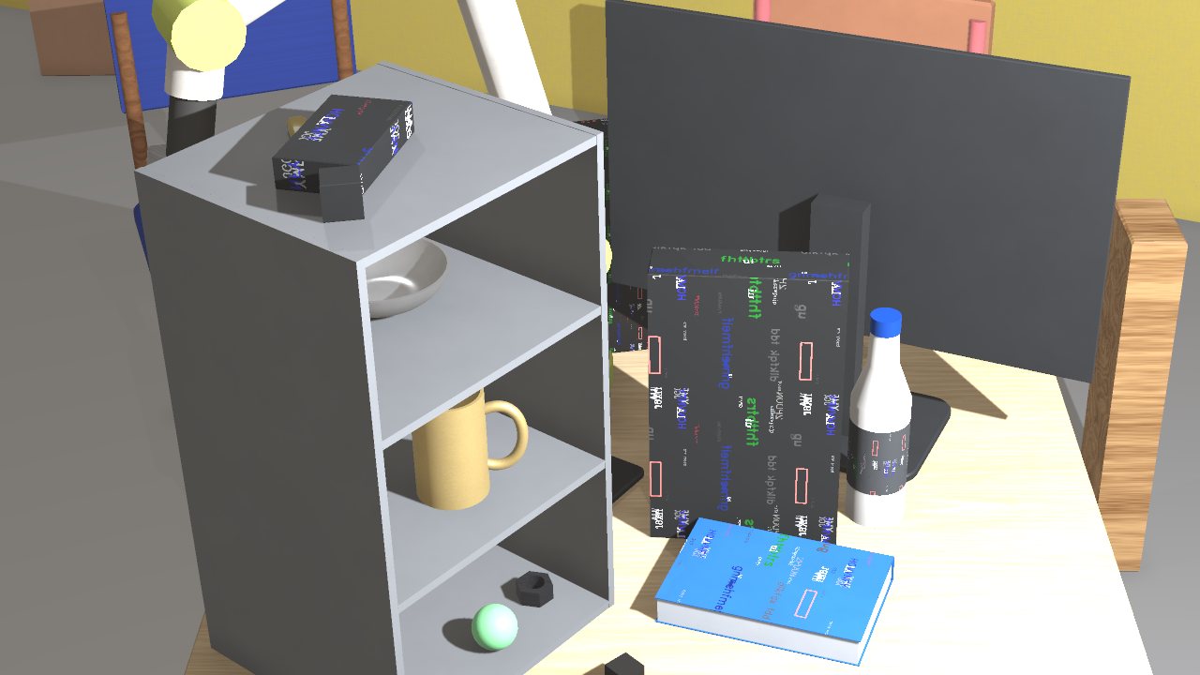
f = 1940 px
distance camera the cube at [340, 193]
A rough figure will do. About 1.5 m.
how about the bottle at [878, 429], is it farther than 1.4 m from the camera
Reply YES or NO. YES.
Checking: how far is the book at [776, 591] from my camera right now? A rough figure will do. About 1.8 m.
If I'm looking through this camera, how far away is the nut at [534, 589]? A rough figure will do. About 1.8 m.
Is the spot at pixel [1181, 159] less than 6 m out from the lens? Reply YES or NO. YES.
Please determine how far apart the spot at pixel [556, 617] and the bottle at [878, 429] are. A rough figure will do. About 0.4 m.
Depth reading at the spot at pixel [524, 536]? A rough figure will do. About 1.9 m.
